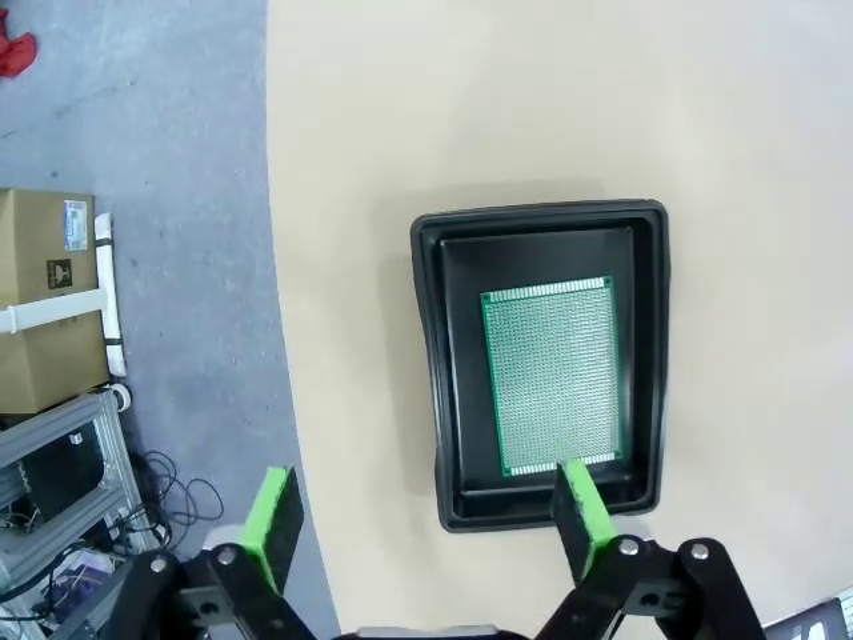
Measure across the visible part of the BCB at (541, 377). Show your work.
Actual span ~ 7.9 cm
Edge pixels: (492, 383), (618, 369)
Span in the image = sqrt((618 - 492)**2 + (383 - 369)**2) = 127 px
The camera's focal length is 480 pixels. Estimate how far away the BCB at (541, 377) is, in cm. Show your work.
Distance = focal length * actual span / span in the image = 480 * 7.9 / 127 = 29.9 cm
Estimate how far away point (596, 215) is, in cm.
23.7
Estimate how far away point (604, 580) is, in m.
0.084
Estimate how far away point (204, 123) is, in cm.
110.4
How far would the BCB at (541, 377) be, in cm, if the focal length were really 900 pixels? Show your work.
Distance = focal length * actual span / span in the image = 900 * 7.9 / 127 = 56.0 cm
